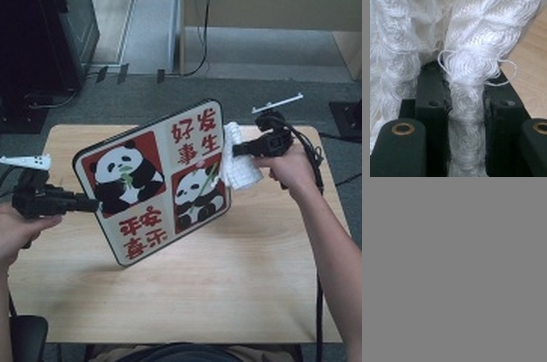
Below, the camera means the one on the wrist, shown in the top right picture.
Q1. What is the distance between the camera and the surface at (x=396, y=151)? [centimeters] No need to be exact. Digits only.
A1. 6

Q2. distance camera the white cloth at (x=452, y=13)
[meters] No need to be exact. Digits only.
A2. 0.09

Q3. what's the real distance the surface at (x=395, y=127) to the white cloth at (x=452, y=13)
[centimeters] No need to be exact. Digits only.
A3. 4

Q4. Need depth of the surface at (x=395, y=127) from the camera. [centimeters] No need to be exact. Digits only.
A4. 7

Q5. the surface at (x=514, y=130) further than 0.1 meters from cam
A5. No

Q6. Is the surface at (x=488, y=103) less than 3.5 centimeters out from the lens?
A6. No

